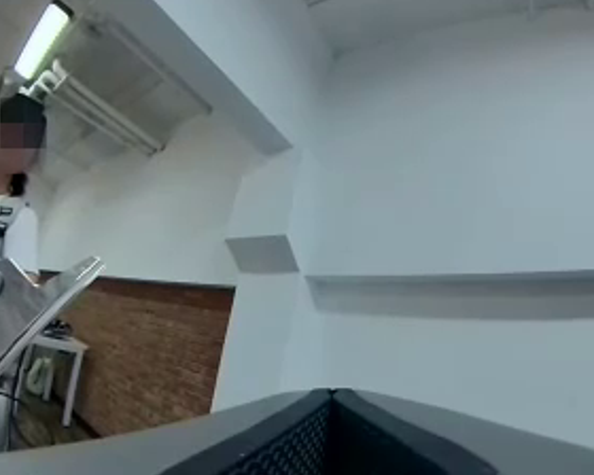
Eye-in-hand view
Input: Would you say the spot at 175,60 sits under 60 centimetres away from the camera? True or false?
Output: False
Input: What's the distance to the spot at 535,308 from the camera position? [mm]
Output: About 1026 millimetres
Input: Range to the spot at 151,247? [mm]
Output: About 2527 millimetres
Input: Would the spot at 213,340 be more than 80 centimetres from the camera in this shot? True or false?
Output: True
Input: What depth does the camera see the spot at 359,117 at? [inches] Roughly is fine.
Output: About 68 inches
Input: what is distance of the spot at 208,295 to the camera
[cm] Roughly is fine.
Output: About 210 centimetres
